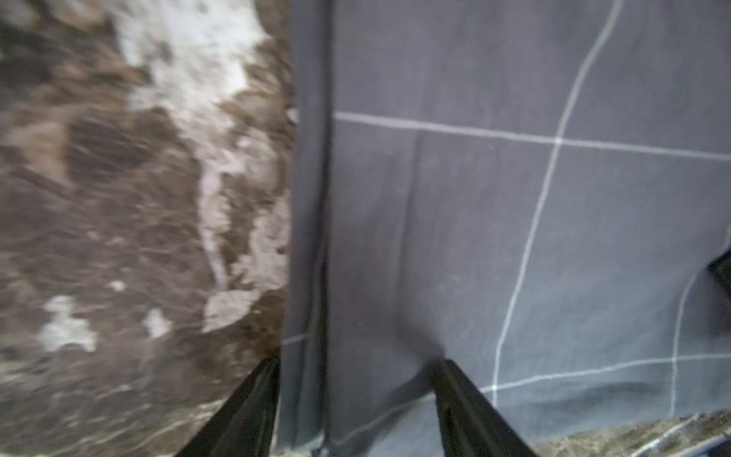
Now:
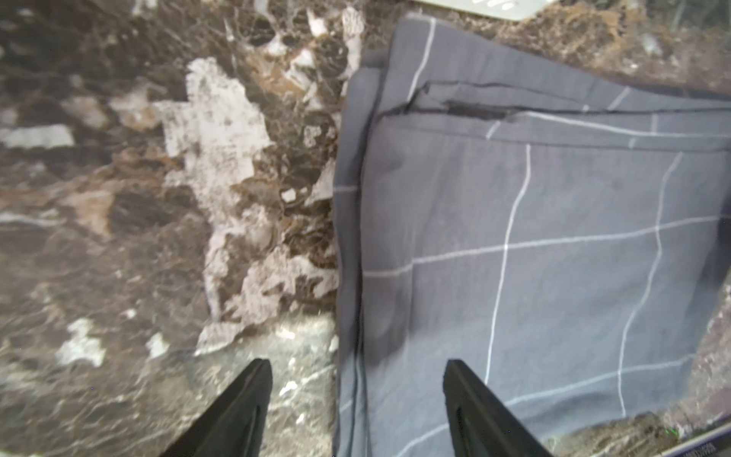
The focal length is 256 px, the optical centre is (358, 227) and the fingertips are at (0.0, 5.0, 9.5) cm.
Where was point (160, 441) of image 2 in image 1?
[178, 434]
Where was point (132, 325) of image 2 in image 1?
[122, 299]
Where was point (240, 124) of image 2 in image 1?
[219, 10]
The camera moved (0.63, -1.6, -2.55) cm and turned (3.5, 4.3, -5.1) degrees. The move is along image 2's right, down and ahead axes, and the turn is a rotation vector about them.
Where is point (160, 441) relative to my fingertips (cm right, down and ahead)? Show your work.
Same point in image 1: (178, 434)
Lens distortion: small
Corrected for the turn = (178, 434) rotated by (-3.5, -4.3, 5.1) degrees = (115, 456)
Shift in x = 115 - 160 = -45 px
Pixels from centre = 115 - 358 = -243 px
Depth = (focal length · move right - pixels from centre · move ahead) / shift = (256 · 0.63 - (-243) · (-2.55)) / (-45) = (161.28 - 619.65) / (-45) = -458.37 / (-45) = 10.2 cm
Right of the camera ≈ -7.9 cm
Down from the camera ≈ 8.0 cm
Offset = (right, down, depth) - fingertips = (-7.9, 8.0, 10.2) - (0.0, 5.0, 9.5) = (-7.9, 3.0, 0.7) cm
Between the fingers? no
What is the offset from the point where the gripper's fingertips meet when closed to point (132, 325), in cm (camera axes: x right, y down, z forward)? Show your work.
Same point in image 1: (122, 299)
Lens distortion: small
Corrected for the turn = (122, 299) rotated by (-3.5, -4.3, 5.1) degrees = (72, 298)
Shift in x = 72 - 132 = -60 px
Pixels from centre = 72 - 358 = -286 px
Depth = (focal length · move right - pixels from centre · move ahead) / shift = (256 · 0.63 - (-286) · (-2.55)) / (-60) = (161.28 - 729.3) / (-60) = -568.02 / (-60) = 9.5 cm
Right of the camera ≈ -8.4 cm
Down from the camera ≈ 3.4 cm
Offset = (right, down, depth) - fingertips = (-8.4, 3.4, 9.5) - (0.0, 5.0, 9.5) = (-8.4, -1.6, 0.0) cm
Between the fingers? no
